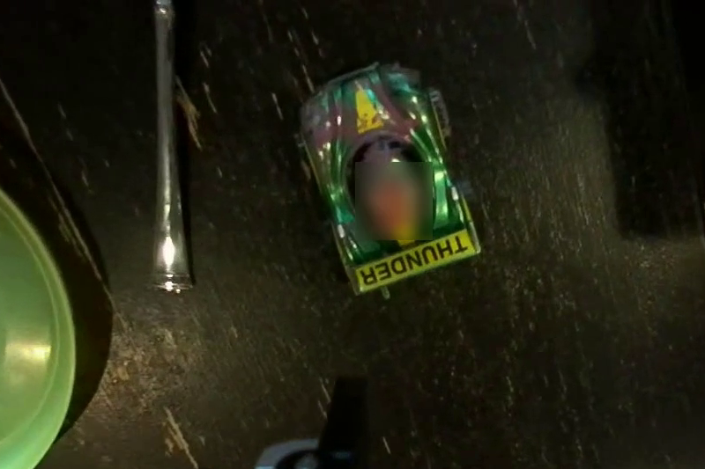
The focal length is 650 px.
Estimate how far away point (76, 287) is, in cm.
28.2
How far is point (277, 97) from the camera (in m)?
0.26
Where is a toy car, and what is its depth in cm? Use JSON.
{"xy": [373, 117], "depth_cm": 23.8}
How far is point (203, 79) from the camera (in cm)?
26.0
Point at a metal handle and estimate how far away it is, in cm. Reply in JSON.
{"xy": [169, 256], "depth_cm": 27.8}
